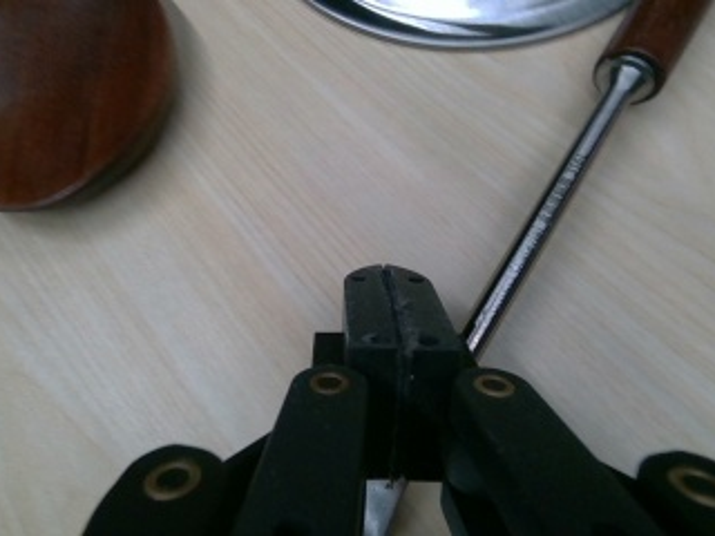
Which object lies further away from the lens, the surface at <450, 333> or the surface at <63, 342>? surface at <63, 342>
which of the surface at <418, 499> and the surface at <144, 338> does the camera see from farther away surface at <144, 338>
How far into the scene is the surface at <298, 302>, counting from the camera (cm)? 12.5
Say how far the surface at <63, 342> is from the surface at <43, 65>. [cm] 8.6
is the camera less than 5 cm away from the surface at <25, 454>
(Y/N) N
